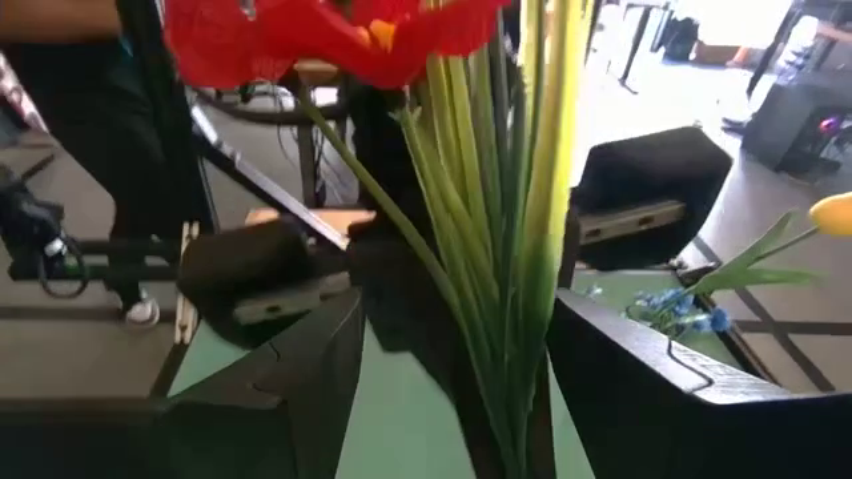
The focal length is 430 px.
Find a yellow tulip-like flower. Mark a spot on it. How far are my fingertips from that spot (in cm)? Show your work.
Where the fingertips would meet: at (465, 309), depth ≈ 10.9 cm
Yellow tulip-like flower: at (830, 213), depth ≈ 35.3 cm
Forward = object depth - fingertip depth = 35.3 - 10.9 = 24.4 cm
Right of the fingertips ≈ 32.5 cm
Down from the fingertips ≈ -3.7 cm
Distance = √(forward² + right² + down²) = √(24.4² + 32.5² + (-3.7)²) = 40.8 cm
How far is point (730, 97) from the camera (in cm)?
376.6
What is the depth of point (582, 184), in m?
0.155
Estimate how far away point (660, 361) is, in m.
0.068
